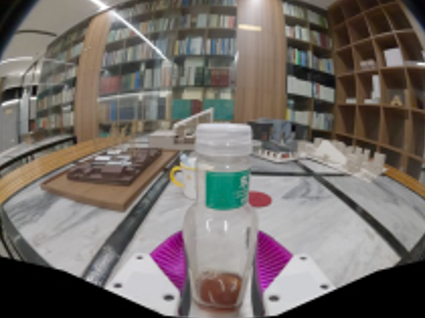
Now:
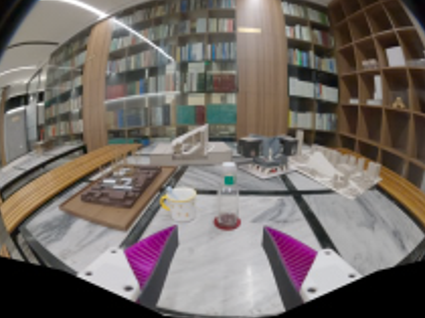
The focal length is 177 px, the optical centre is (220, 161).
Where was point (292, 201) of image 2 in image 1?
[315, 181]
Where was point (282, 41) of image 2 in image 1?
[282, 40]
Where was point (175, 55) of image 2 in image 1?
[173, 49]
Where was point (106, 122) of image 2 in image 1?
[98, 115]
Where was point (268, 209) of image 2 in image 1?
[295, 187]
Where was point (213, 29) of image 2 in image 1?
[213, 25]
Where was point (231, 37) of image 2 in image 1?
[231, 33]
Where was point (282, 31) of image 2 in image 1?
[282, 30]
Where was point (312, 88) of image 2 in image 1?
[310, 87]
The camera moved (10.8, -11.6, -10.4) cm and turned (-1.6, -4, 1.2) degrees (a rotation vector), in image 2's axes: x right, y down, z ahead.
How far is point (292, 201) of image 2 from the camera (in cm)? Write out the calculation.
In image 1: (315, 181)
Lens distortion: too large to triangulate
Estimated depth: about 68.7 cm
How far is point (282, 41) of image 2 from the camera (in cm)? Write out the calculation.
In image 1: (282, 40)
Lens distortion: too large to triangulate
Estimated depth: about 208.4 cm
